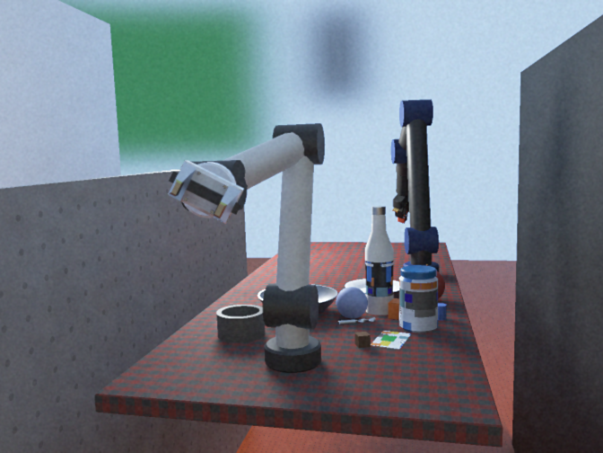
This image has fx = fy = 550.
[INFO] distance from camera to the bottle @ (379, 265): 117.9cm
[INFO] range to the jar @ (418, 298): 105.9cm
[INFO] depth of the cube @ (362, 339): 100.0cm
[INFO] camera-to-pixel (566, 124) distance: 135.6cm
